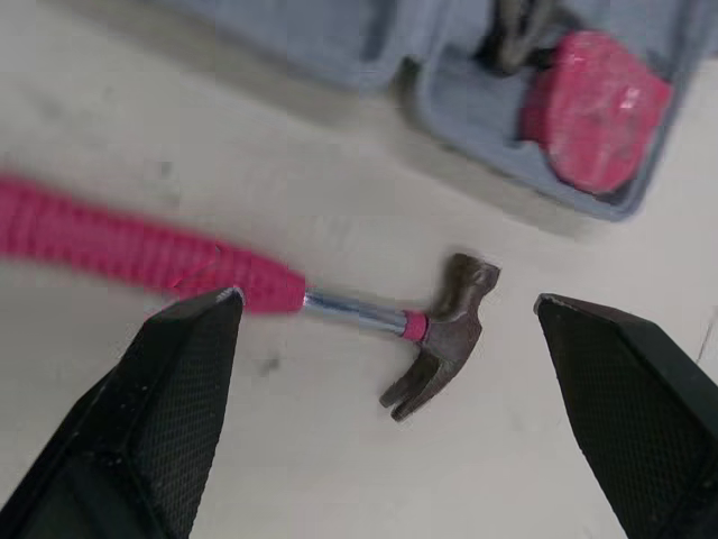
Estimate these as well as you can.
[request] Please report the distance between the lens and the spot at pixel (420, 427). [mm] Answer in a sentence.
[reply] I'd say 189 millimeters.
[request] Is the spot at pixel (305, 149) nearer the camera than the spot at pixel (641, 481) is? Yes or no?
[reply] No
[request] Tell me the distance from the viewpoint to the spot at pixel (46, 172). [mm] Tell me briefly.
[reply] About 128 millimeters from the camera.
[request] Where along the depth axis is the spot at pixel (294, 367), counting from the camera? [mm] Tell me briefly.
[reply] Close to 165 millimeters.
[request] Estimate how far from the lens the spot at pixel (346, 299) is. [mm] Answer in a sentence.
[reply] The spot at pixel (346, 299) sits about 168 millimeters away.
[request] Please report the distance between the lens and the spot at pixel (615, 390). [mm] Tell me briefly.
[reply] Maybe 72 millimeters.
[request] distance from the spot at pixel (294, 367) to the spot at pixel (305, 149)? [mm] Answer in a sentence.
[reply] It comes to 80 millimeters.
